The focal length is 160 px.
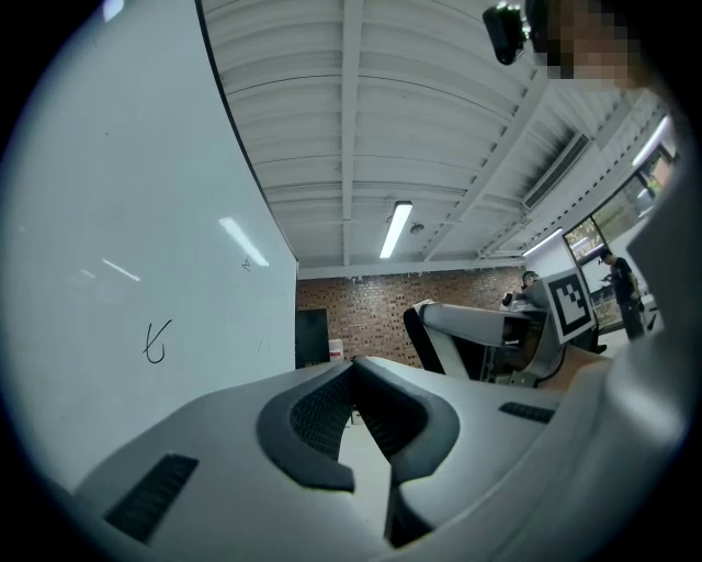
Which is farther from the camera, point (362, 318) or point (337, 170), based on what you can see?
point (362, 318)

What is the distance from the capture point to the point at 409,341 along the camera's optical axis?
8.446 feet

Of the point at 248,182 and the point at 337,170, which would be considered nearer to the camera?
the point at 248,182

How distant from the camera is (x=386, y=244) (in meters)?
2.16

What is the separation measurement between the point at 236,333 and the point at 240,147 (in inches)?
18.06

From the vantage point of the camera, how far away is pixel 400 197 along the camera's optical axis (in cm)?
187.7

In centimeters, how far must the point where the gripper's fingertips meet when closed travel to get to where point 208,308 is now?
30.1

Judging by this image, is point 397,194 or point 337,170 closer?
point 337,170

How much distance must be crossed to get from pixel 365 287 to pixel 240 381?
2.64 meters

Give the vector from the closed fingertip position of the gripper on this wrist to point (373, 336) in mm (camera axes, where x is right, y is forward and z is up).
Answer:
(359, 2473, -878)

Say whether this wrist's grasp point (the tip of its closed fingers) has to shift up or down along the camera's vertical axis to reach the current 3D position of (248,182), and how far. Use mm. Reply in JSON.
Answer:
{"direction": "up", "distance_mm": 318}

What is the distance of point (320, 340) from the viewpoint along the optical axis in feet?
6.23

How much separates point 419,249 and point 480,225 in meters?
1.21

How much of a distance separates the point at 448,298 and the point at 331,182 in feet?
9.10

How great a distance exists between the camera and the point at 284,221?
6.913ft

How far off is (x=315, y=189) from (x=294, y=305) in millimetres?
1448

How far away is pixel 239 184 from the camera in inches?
13.28

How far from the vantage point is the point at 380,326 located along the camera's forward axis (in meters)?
2.65

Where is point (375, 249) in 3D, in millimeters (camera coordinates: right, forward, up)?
(431, 2816, 505)

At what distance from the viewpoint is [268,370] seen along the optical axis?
44.7 centimetres

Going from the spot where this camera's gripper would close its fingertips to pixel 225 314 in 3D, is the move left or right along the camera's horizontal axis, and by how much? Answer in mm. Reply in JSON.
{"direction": "left", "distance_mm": 269}

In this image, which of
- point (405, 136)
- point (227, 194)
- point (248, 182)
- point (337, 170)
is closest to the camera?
point (227, 194)

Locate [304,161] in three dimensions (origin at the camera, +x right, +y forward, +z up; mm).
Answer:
(-448, 1382, 1135)

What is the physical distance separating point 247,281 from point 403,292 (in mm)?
2779

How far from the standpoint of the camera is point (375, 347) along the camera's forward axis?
2.52m

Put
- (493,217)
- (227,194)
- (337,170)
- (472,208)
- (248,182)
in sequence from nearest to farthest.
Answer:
(227,194) → (248,182) → (337,170) → (472,208) → (493,217)

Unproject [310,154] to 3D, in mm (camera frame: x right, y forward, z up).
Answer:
(-372, 1319, 1171)
